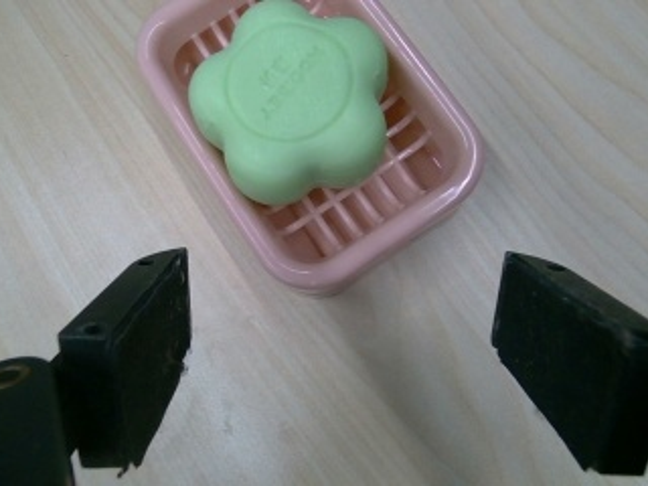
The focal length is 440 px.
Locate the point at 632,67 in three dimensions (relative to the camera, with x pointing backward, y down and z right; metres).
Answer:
(-0.182, -0.070, 0.123)

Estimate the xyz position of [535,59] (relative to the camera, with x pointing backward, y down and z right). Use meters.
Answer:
(-0.185, -0.075, 0.087)

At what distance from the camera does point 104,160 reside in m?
0.188

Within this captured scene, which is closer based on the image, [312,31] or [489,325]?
[312,31]

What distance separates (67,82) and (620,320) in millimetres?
223

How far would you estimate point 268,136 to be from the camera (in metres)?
0.131

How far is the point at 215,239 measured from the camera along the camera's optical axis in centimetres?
18.0

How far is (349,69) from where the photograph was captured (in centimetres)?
13.3

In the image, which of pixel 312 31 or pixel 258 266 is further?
pixel 258 266

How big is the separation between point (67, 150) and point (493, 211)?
0.184 meters

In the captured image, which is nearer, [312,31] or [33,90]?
[312,31]

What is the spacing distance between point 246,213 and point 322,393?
76mm

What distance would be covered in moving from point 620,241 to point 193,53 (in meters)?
0.178

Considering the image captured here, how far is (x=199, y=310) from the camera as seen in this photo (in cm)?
17.7

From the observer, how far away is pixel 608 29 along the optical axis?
0.607 feet

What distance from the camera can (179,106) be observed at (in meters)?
0.156

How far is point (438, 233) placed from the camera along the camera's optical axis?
0.176m

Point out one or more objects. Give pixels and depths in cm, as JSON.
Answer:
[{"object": "pink slotted soap dish", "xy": [397, 217], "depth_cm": 14.7}, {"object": "green flower-shaped soap", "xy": [290, 98], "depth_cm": 13.2}]
